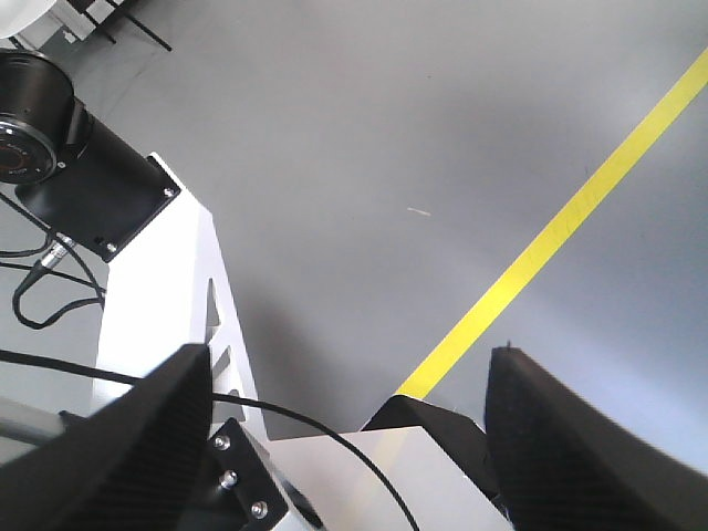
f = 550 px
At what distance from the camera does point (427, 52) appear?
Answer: roughly 1726 millimetres
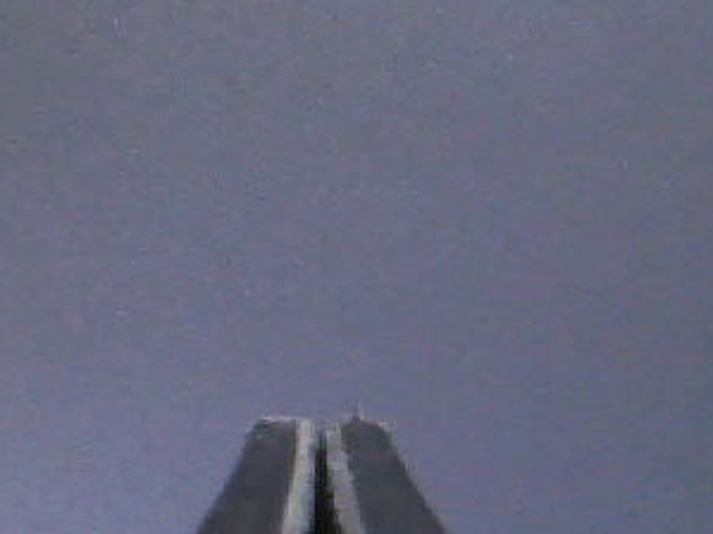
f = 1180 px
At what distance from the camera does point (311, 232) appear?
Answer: roughly 514 millimetres
